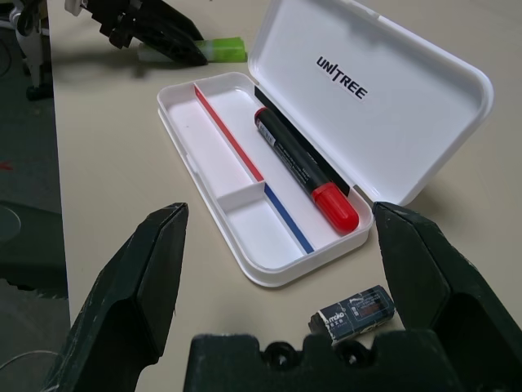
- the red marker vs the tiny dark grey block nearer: The tiny dark grey block.
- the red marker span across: 17 mm.
